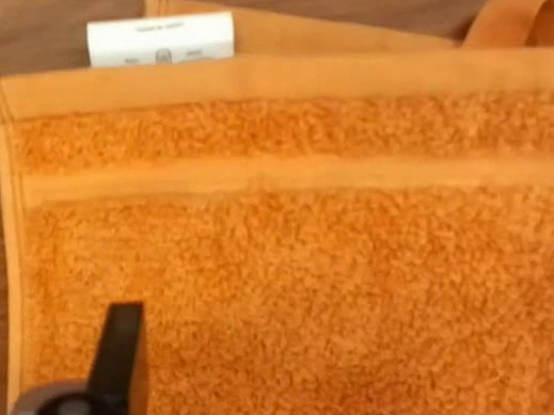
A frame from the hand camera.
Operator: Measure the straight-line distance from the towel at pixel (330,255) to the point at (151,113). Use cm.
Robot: 6.5cm
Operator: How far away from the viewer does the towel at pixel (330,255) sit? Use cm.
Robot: 22.5cm
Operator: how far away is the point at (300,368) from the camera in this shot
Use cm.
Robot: 23.4cm
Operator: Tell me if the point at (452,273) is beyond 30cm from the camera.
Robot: no
